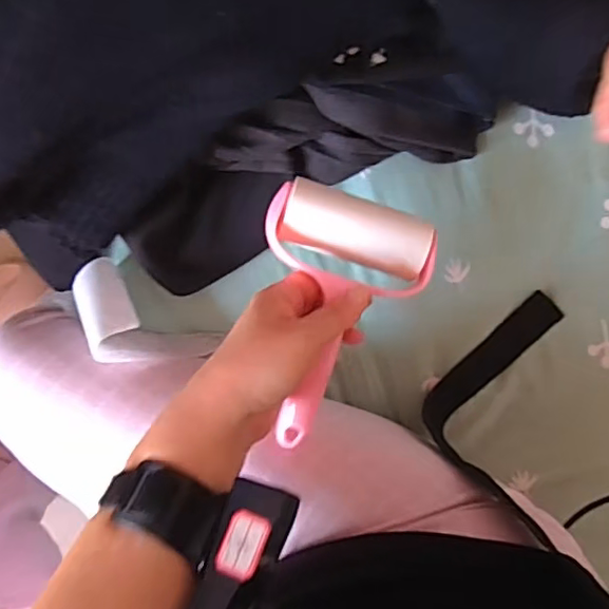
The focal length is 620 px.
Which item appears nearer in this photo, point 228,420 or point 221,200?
point 228,420

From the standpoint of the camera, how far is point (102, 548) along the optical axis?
0.304m

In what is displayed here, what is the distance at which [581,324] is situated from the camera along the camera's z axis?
534 millimetres

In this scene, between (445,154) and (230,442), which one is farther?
(445,154)

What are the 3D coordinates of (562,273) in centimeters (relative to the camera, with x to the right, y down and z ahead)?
(21.8, -2.6, 52.6)

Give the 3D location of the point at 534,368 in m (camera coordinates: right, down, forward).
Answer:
(0.197, 0.055, 0.533)

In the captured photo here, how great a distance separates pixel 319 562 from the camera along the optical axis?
1.325 feet

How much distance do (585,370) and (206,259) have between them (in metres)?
0.335

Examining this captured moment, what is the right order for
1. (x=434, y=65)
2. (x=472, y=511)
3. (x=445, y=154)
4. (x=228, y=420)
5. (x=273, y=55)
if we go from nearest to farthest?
(x=228, y=420)
(x=273, y=55)
(x=472, y=511)
(x=434, y=65)
(x=445, y=154)

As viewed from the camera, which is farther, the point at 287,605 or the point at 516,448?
the point at 516,448

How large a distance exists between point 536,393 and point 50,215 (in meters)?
0.416

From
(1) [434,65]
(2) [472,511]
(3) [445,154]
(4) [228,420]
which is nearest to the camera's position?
(4) [228,420]

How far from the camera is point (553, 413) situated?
528 millimetres

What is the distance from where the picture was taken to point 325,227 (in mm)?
414

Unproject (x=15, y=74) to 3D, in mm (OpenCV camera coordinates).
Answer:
(-174, -138, 370)

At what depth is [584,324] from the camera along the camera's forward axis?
53.4 cm

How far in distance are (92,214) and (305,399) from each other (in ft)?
0.660

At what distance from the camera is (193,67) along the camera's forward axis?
0.376m

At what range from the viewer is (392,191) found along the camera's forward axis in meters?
0.519

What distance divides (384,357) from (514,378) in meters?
0.113

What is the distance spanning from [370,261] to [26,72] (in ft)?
0.797

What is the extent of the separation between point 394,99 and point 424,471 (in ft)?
0.920
